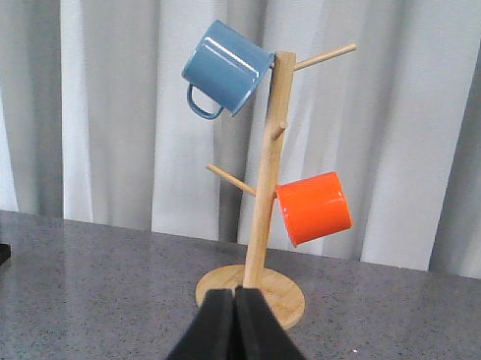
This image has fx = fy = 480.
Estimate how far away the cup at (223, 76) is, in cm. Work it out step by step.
Physical size ≈ 6.6 cm
Opposite edges: (191, 56), (250, 93)
Size in the image = √((250 − 191)² + (93 − 56)²) = 70 px
Distance = focal length × physical size ÷ size in the image = 480 × 6.6 ÷ 70 = 45.3 cm
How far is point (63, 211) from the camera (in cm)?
75.0
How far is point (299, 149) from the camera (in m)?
0.64
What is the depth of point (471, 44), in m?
0.57
